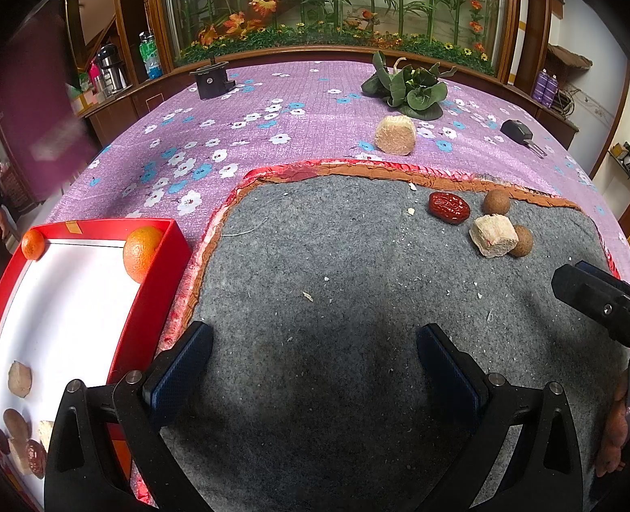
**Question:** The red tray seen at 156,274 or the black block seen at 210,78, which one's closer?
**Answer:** The red tray.

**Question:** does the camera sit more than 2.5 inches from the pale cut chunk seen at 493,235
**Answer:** Yes.

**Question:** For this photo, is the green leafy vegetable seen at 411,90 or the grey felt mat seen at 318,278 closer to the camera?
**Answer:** The grey felt mat.

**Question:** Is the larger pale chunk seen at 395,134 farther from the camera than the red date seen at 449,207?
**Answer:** Yes.

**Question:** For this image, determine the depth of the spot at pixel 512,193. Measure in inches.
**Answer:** 6.6 inches.

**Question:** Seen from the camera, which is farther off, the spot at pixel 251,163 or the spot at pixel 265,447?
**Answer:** The spot at pixel 251,163.

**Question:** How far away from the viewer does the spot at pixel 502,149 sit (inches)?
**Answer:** 9.6 inches.

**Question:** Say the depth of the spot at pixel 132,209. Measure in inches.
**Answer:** 7.1 inches.

